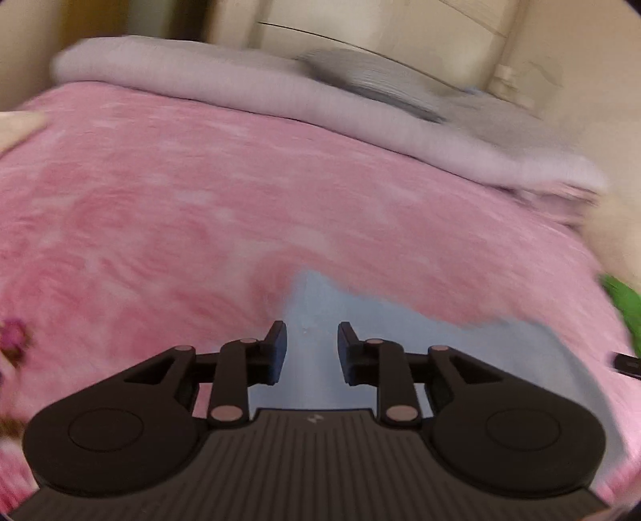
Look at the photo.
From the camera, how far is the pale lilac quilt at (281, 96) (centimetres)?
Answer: 62.5 centimetres
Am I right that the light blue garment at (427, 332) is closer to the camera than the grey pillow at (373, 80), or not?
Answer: yes
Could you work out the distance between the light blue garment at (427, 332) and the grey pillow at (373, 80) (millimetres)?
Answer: 684 millimetres
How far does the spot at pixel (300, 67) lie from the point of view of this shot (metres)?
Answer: 0.768 metres
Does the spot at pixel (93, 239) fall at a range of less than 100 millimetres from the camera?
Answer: no
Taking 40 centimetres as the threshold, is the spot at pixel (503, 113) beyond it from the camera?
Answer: yes
